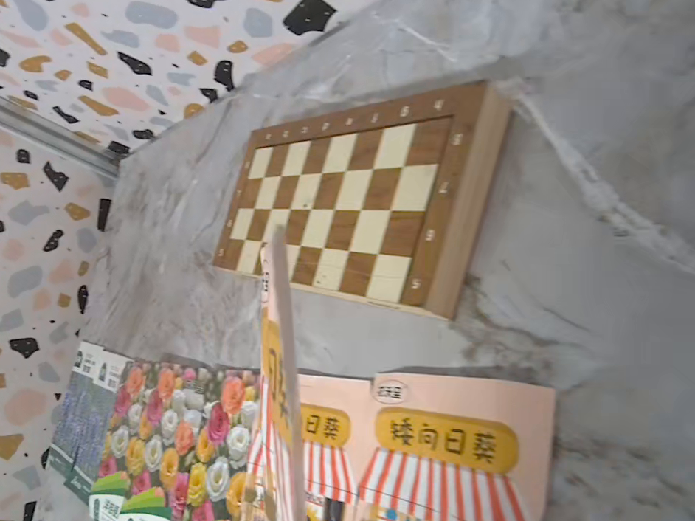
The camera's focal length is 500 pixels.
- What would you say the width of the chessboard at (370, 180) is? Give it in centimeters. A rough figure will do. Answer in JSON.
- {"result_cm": 12}
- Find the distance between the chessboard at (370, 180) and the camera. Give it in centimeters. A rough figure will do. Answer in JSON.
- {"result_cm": 31}
